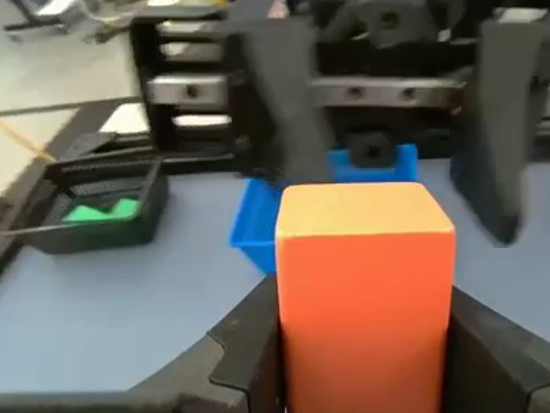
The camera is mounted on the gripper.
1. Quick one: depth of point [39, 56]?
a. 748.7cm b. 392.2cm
b. 392.2cm
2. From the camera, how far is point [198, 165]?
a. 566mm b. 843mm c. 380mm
a. 566mm
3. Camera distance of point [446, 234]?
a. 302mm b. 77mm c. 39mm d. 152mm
b. 77mm
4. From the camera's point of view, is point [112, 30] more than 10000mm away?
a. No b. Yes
a. No
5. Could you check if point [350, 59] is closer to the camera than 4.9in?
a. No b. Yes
a. No
